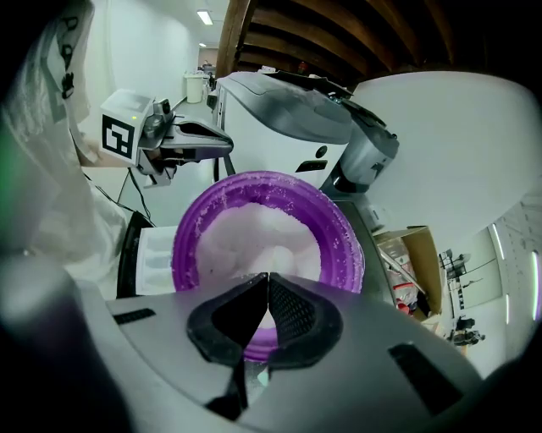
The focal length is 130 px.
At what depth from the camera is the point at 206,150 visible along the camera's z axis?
6.40 inches

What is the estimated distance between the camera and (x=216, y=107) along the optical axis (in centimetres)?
44.5

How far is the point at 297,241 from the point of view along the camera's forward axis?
16.7cm

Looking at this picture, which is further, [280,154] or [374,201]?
[374,201]

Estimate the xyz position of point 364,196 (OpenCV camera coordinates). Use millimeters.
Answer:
(870, -139, 1022)

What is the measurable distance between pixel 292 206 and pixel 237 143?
349mm

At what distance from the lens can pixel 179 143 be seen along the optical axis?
0.138 meters

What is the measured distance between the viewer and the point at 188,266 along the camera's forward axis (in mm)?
90

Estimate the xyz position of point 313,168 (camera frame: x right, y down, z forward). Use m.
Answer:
(0.169, -0.168, 0.471)

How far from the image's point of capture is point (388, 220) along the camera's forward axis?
2.445ft

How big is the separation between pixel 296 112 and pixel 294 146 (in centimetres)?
9.8

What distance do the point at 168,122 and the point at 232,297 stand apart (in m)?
0.242

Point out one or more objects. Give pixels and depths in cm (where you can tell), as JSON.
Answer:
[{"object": "powder", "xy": [254, 224]}, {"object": "bucket", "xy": [185, 241], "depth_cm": 9.1}]

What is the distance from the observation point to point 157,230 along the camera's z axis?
251 millimetres

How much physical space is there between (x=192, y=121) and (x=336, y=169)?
35.00 inches

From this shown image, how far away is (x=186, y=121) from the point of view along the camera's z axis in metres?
0.157

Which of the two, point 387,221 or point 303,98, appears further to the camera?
point 387,221

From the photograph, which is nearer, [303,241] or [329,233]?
[329,233]
